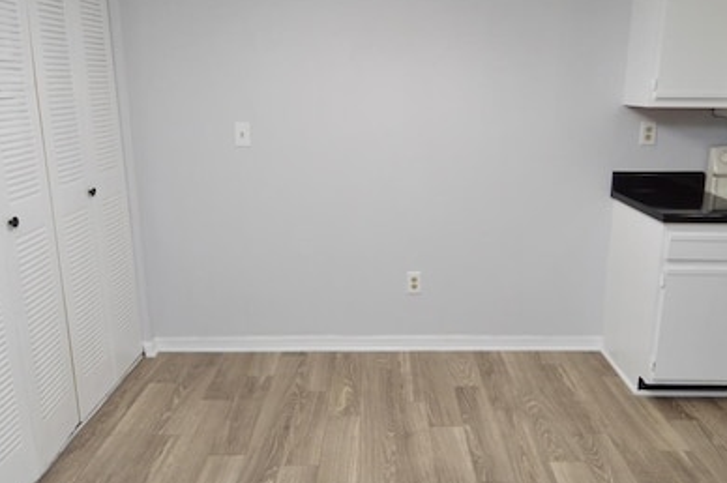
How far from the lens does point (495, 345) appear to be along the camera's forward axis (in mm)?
3477

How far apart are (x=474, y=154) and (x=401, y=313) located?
3.25 feet

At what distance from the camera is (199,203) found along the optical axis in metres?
3.31

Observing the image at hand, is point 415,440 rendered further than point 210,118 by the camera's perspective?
No

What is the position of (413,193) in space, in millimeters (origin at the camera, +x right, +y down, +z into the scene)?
(274, -262, 3292)

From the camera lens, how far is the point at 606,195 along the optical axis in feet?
10.7

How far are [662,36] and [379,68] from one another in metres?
1.35

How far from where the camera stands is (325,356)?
3.42 metres

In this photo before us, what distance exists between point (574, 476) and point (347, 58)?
2.21 metres

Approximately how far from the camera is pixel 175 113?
319 centimetres

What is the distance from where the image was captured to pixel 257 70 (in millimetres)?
3128

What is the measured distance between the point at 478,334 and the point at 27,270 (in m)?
2.31

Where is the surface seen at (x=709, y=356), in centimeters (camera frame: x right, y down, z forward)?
(163, 54, 282)

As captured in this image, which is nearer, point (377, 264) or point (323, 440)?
point (323, 440)

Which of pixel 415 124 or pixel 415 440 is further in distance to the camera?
pixel 415 124

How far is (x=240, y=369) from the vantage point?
328 cm

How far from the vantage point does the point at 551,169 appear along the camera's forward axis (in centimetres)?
324

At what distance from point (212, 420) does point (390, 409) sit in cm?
83

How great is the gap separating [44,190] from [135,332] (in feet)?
3.88

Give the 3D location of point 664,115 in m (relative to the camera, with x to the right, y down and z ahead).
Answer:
(1.58, -0.66, 3.13)

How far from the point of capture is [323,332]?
3.49 m
